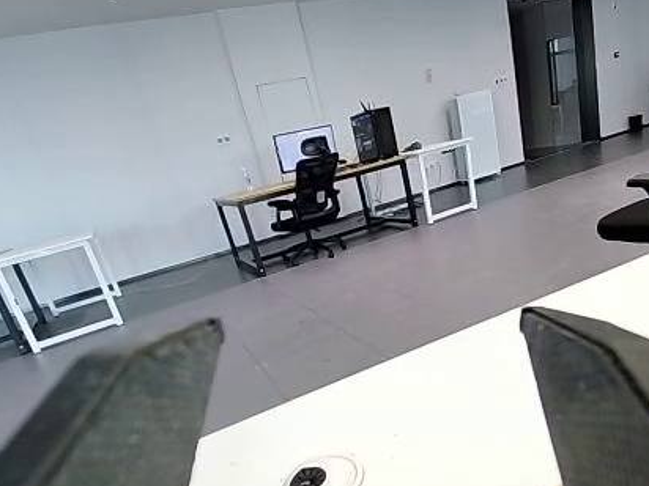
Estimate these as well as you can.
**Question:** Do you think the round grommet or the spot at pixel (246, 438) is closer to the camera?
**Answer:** the round grommet

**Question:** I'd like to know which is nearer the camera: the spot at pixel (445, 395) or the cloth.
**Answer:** I can't find the cloth in this picture.

